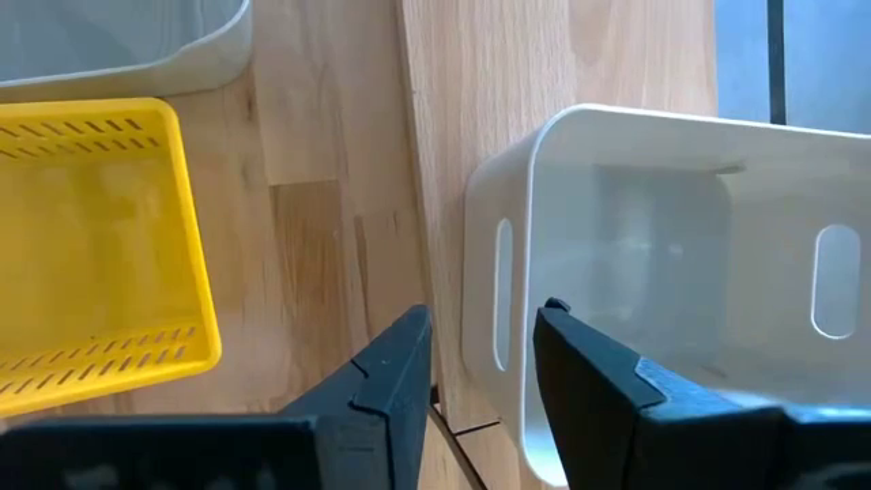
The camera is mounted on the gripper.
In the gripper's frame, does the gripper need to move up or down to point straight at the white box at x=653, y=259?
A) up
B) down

B)

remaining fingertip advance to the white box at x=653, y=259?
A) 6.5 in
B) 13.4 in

A)

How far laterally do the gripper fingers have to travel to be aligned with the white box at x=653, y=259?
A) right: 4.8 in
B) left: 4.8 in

A)

